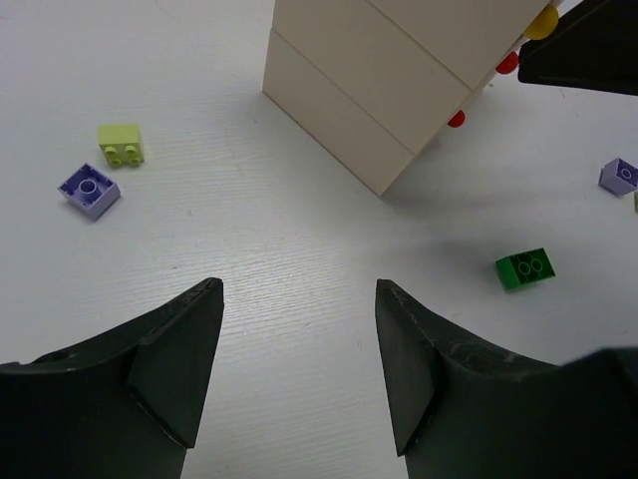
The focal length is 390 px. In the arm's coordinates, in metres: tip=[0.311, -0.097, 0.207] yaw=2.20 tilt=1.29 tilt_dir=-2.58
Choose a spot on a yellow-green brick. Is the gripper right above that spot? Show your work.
Yellow-green brick: at (121, 140)
Where the gripper would land: (249, 352)
Gap right in the picture ~ -0.123 m
Gap up in the picture ~ 0.165 m
Picture right, in the arm's axes = (cos(yaw), sin(yaw)) = (cos(2.20), sin(2.20)) = (-0.589, 0.808)
Picture up, in the arm's axes = (-sin(yaw), cos(yaw)) = (-0.808, -0.589)
Move = gap right * picture right + gap up * picture up = -0.123 * (-0.589, 0.808) + 0.165 * (-0.808, -0.589) = (-0.061, -0.197) m
Goal = tip + move = (0.311, -0.097) + (-0.061, -0.197) = (0.250, -0.294) m
Distance to move = sqrt((-0.061)**2 + (-0.197)**2) = 0.206 m
Lined up (within 0.02 m)? 0.206 >= 0.02, so no
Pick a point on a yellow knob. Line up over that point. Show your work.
Yellow knob: at (545, 22)
Where the gripper would land: (249, 352)
Gap right in the picture ~ 0.121 m
Gap up in the picture ~ 0.143 m
Picture right, in the arm's axes = (cos(yaw), sin(yaw)) = (cos(2.20), sin(2.20)) = (-0.589, 0.808)
Picture up, in the arm's axes = (-sin(yaw), cos(yaw)) = (-0.808, -0.589)
Move = gap right * picture right + gap up * picture up = 0.121 * (-0.589, 0.808) + 0.143 * (-0.808, -0.589) = (-0.187, 0.014) m
Goal = tip + move = (0.311, -0.097) + (-0.187, 0.014) = (0.124, -0.083) m
Distance to move = sqrt((-0.187)**2 + 0.014**2) = 0.188 m
Lined up before the move (within 0.02 m)? 0.188 >= 0.02, so no
